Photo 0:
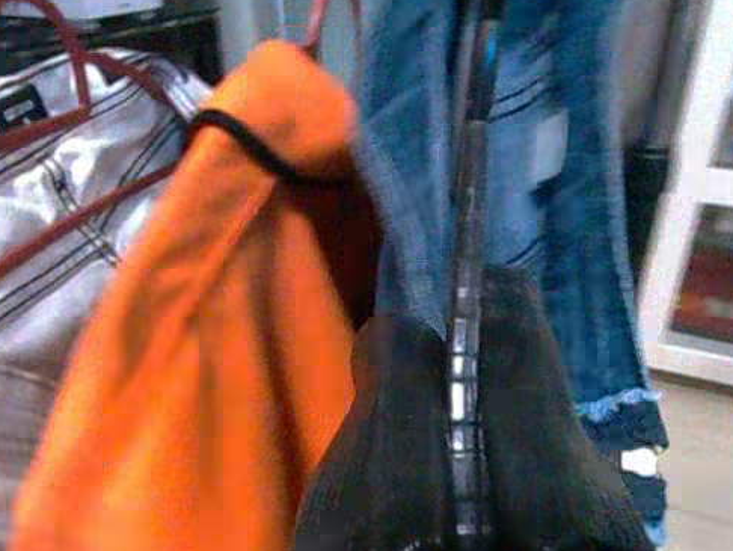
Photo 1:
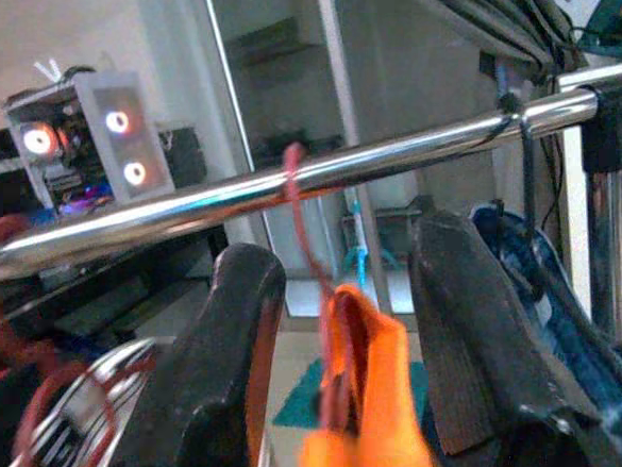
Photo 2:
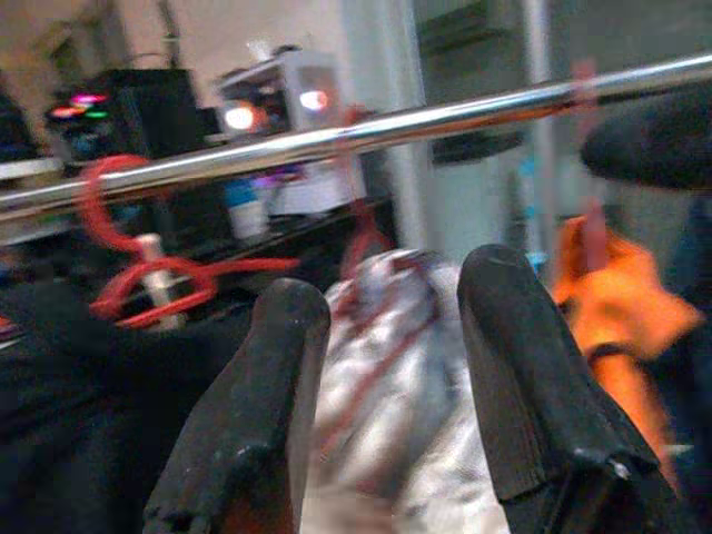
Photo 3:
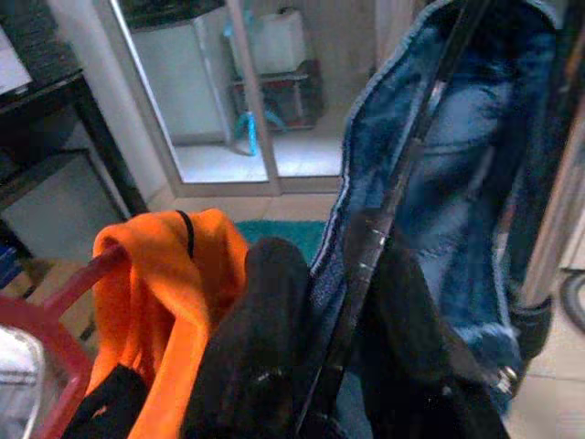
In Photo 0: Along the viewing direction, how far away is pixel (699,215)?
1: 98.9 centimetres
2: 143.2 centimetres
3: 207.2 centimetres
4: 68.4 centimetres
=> 1
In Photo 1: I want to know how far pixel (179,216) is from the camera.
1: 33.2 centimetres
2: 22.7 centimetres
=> 2
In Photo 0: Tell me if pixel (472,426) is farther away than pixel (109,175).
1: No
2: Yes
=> 1
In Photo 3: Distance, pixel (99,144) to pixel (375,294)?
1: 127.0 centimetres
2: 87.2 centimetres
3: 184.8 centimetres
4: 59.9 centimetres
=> 1
